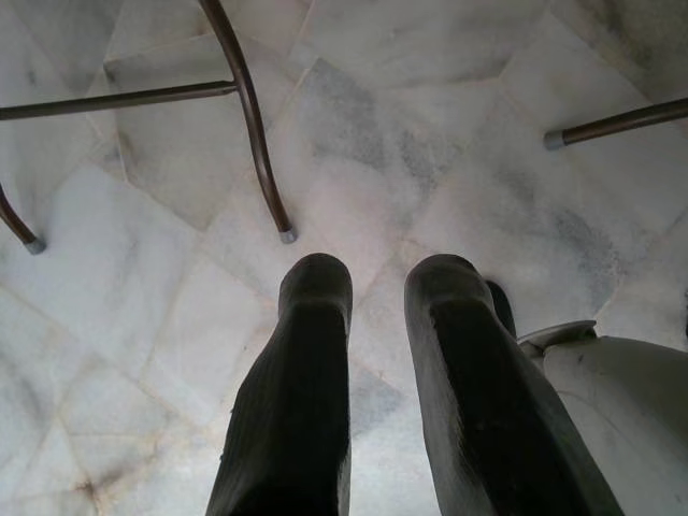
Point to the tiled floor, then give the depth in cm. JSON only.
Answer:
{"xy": [429, 139], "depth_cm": 61.8}

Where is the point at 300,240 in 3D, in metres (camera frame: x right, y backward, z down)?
(-0.069, -0.656, -0.027)

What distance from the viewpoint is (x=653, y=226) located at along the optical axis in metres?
0.574

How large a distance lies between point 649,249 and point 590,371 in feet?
1.594

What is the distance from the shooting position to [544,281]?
23.62 inches

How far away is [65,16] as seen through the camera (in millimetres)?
734

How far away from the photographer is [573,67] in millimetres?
585

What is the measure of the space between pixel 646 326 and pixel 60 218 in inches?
36.10

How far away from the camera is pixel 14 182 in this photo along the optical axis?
2.465 ft

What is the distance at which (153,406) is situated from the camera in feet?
2.342

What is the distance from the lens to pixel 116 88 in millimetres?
710

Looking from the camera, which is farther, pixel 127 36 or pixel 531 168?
pixel 127 36

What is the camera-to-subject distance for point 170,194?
0.692 metres

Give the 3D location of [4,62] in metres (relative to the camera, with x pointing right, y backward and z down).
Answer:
(-0.596, -0.757, -0.342)

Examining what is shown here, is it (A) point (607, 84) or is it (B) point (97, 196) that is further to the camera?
(B) point (97, 196)

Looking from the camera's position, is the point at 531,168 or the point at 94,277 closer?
the point at 531,168

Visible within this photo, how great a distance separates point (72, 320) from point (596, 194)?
843 millimetres

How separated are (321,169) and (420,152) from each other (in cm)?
14.6
